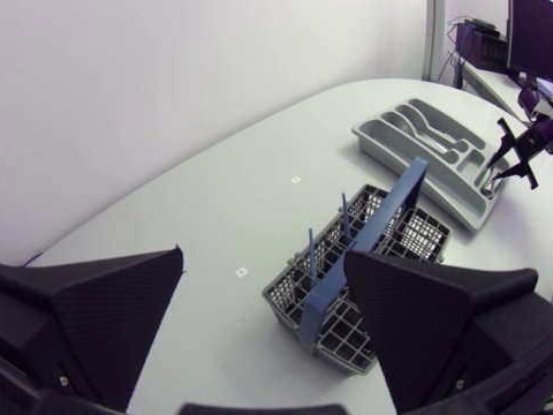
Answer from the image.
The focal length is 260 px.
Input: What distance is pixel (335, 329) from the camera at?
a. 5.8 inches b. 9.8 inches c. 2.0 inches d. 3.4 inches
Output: b. 9.8 inches
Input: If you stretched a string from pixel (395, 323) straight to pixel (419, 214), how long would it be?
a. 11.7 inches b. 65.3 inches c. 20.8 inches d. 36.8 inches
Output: a. 11.7 inches
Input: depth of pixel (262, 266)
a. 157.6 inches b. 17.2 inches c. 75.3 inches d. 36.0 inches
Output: b. 17.2 inches
